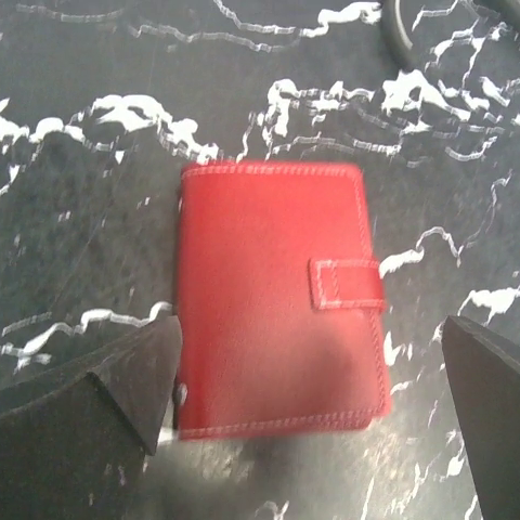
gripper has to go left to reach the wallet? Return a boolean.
true
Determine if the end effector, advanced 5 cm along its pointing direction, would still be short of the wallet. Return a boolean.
false
